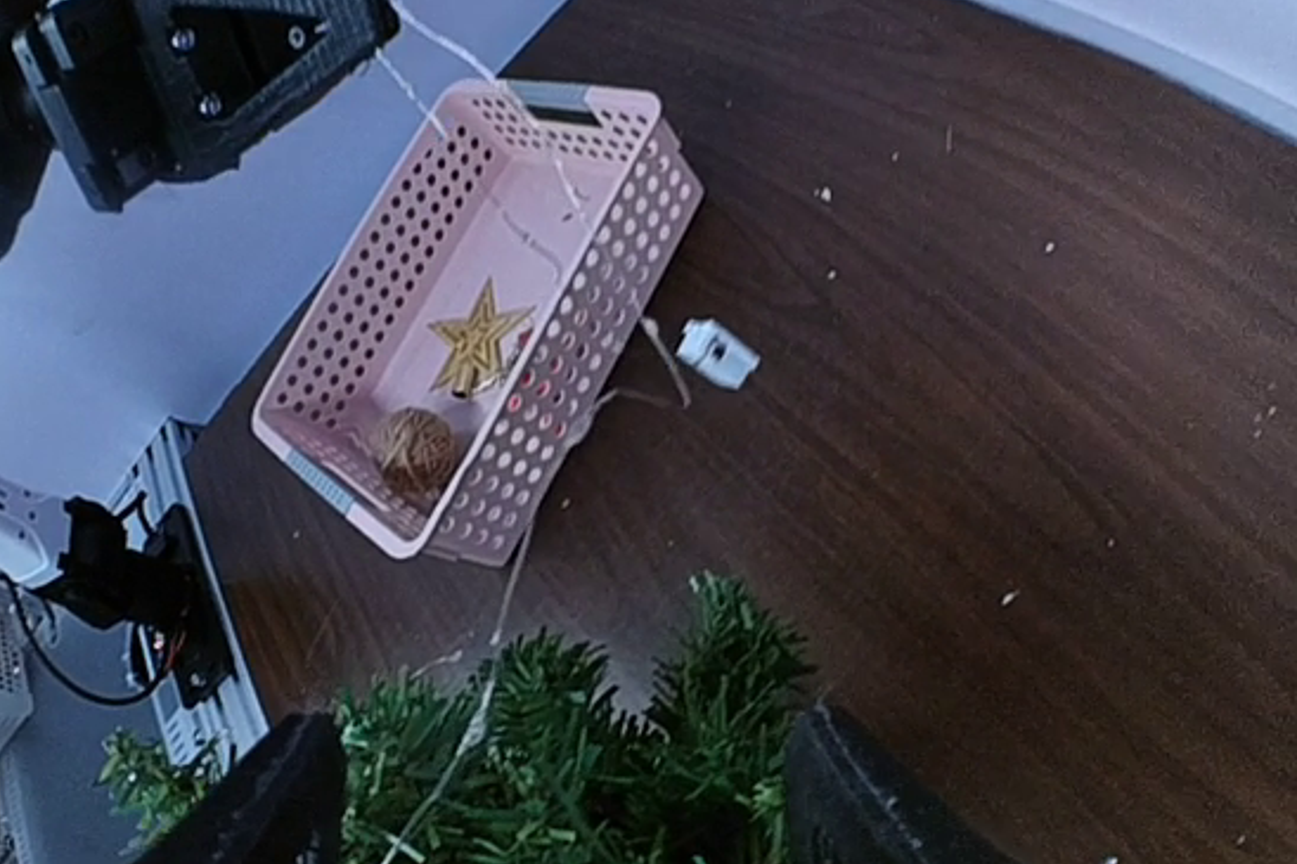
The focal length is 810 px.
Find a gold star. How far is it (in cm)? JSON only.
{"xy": [474, 337], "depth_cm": 56.2}
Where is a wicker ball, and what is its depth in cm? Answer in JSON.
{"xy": [415, 453], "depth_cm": 49.0}
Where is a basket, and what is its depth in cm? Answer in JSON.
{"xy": [474, 211], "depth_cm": 61.8}
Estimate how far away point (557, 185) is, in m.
0.584
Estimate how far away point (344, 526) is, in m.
0.560
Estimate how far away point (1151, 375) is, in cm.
30.3
